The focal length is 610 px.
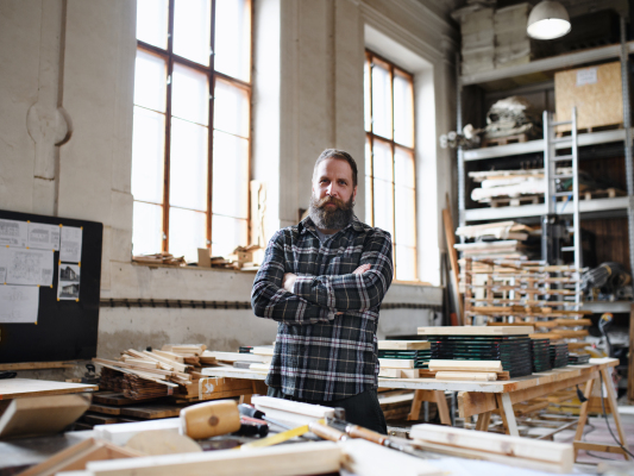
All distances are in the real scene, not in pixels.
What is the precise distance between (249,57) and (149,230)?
261 cm

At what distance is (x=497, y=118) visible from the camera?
962 centimetres

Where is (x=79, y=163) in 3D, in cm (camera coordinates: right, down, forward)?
(-193, -60, 502)

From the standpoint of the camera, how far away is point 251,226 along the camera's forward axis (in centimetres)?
701

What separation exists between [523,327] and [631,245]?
5494mm

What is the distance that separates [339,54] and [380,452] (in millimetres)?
7316

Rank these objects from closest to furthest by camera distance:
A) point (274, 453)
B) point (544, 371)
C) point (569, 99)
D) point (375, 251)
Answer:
point (274, 453) → point (375, 251) → point (544, 371) → point (569, 99)

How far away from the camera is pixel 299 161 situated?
23.6 feet

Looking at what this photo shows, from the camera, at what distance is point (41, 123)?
482cm

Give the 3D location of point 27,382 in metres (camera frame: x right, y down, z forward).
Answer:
(-1.65, 0.83, 3.55)

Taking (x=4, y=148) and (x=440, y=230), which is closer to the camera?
(x=4, y=148)

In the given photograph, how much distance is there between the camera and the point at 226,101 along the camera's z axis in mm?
7038

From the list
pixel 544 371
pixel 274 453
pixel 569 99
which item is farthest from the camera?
pixel 569 99

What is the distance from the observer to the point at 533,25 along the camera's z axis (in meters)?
7.10

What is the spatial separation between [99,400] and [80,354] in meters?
0.81

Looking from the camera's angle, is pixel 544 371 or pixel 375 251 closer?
pixel 375 251

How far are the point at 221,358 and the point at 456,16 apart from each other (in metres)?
8.00

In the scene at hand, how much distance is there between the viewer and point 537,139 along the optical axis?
9368 millimetres

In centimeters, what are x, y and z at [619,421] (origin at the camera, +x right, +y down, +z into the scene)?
(231, 141, 467)

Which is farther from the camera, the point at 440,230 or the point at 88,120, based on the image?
the point at 440,230

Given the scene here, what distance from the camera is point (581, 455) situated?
524cm

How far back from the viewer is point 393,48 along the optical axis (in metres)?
9.36

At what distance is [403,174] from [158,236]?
193 inches
